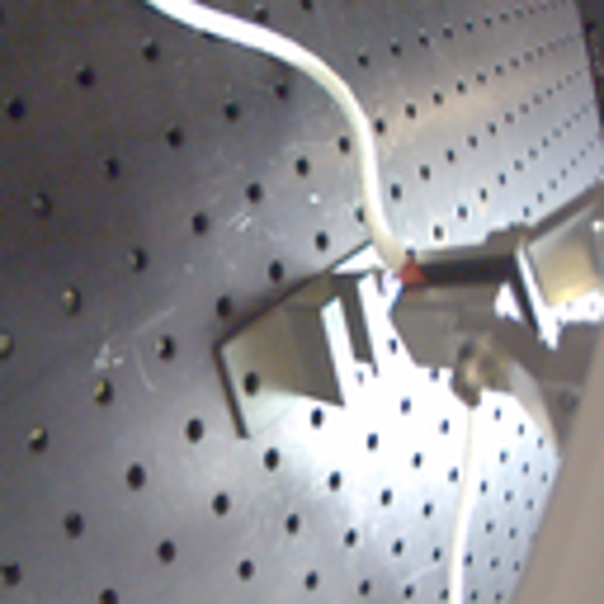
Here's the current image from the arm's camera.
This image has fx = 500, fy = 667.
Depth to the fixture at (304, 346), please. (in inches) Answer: 7.2 in
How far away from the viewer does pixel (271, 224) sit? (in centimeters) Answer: 18.7 cm
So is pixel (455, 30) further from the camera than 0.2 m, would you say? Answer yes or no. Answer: yes
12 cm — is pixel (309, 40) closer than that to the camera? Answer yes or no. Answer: no
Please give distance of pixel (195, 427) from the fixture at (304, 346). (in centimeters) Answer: 4.5 cm
